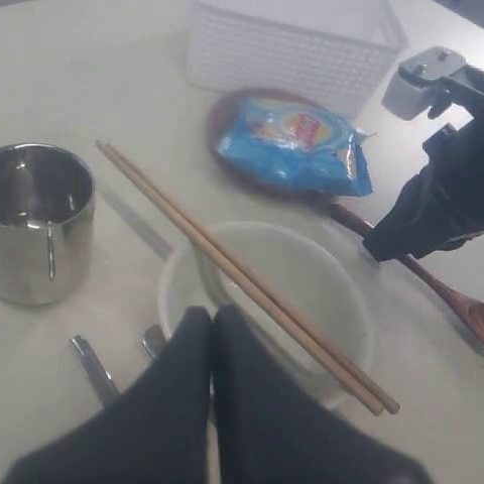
> Which way in the image, up or down, should the robot move the blue snack bag located at (x=296, y=146) to put it at the bowl located at (x=288, y=259)?
down
> Quick one: in the image, is the white basket located at (x=326, y=50) down or up from the bowl located at (x=288, y=259)?
up
> Would a finger opening of 9.9 centimeters be too small for the blue snack bag located at (x=296, y=146)?
yes
> Without touching the camera, which way should the white basket located at (x=326, y=50) be moved sideways so that it's centred horizontally in the frame?
left
